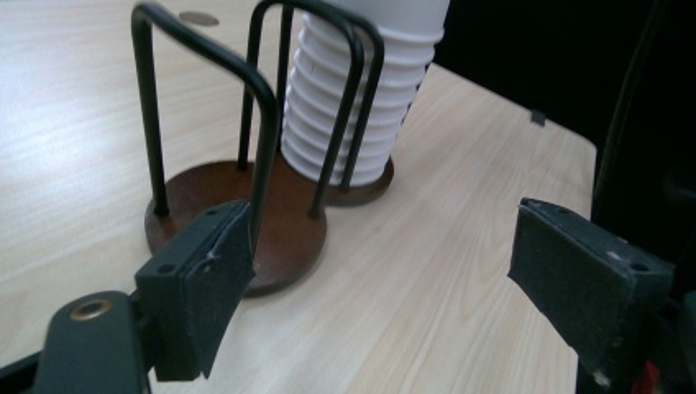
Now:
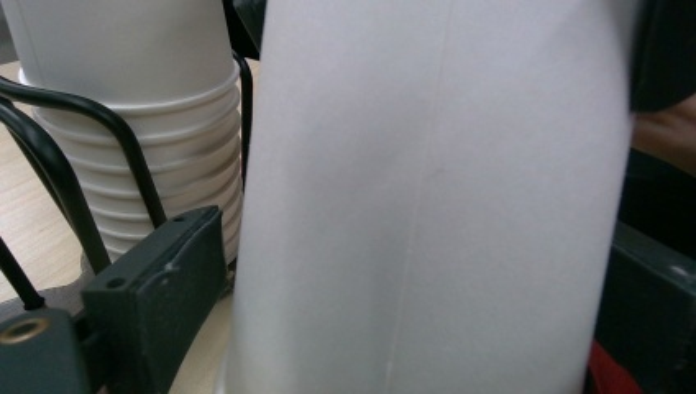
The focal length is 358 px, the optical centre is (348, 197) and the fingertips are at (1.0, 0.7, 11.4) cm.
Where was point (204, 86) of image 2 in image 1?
[422, 31]
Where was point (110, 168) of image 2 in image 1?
[335, 69]
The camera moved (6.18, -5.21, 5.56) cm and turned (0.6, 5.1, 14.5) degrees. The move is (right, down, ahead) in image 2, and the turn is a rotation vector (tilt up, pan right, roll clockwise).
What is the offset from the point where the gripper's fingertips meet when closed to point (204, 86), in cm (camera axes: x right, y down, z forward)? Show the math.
Match in image 1: (422, 31)
Lens distortion: small
Corrected for the turn = (422, 31) rotated by (-0.6, -5.1, -14.5) degrees = (347, 28)
Shift in x = 347 - 204 = 143 px
Pixels from centre = 347 - 348 = -1 px
Depth = (focal length * move right - pixels from centre * move ahead) / shift = (358 * 6.18 - (-1) * 5.56) / 143 = (2212.44 - (-5.56)) / 143 = 2218 / 143 = 15.5 cm
Right of the camera = (x - centre x) * depth / focal length = (204 - 348) * 15.5 / 358 = -6.2 cm
Down from the camera = (y - centre y) * depth / focal length = (86 - 197) * 15.5 / 358 = -4.8 cm
Offset = (right, down, depth) - fingertips = (-6.2, -4.8, 15.5) - (1.0, 0.7, 11.4) = (-7.2, -5.5, 4.1) cm
Is that point where the fingertips would close? no
